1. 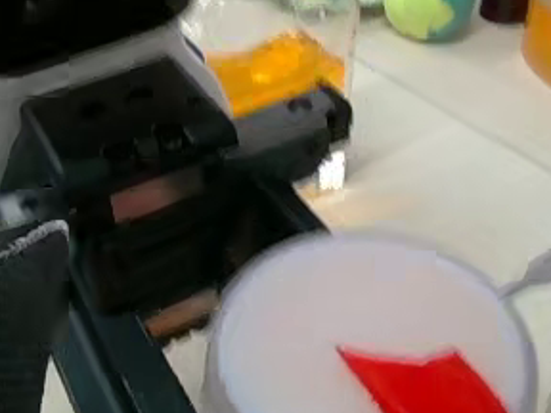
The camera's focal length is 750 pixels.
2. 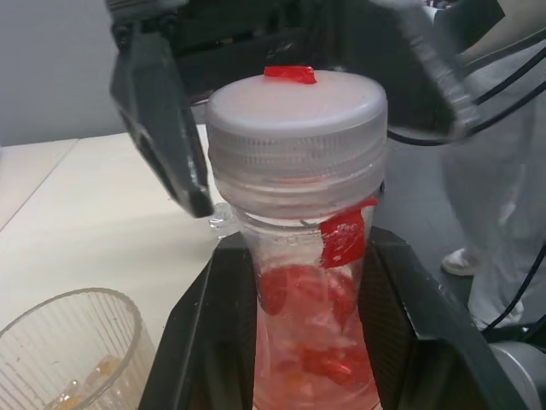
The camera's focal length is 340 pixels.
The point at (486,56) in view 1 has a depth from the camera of 21.1 inches.
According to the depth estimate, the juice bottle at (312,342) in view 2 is 3.2 inches from the camera.
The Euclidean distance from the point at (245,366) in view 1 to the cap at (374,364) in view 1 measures 0.6 inches.
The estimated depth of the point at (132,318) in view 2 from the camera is 6.4 inches.
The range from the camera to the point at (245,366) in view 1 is 3.6 inches.
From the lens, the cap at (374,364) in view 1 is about 3.5 inches away.
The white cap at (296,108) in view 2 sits 2.4 inches from the camera.
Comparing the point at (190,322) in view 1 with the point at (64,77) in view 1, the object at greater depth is the point at (190,322) in view 1.
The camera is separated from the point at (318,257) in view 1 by 4.0 inches.
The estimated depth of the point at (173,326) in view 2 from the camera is 2.4 inches.
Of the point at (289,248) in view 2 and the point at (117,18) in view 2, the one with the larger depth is the point at (117,18) in view 2.
